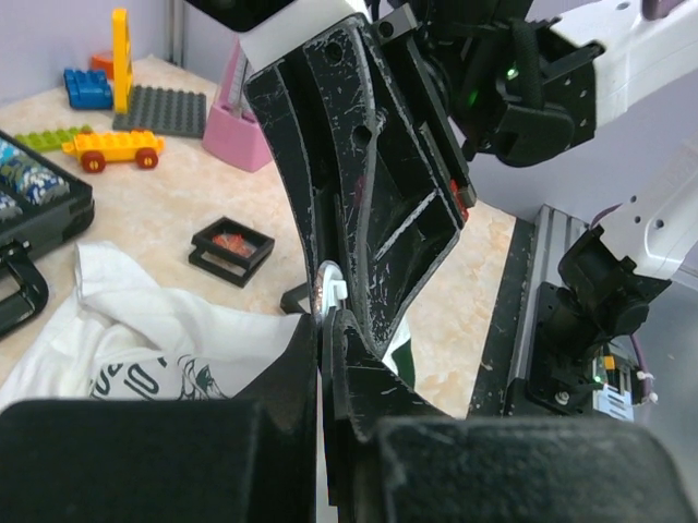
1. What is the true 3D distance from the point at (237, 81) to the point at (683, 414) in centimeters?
67.0
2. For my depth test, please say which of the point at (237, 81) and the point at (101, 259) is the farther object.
point at (237, 81)
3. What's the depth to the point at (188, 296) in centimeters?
45.3
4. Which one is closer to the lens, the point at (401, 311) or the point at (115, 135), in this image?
point at (401, 311)
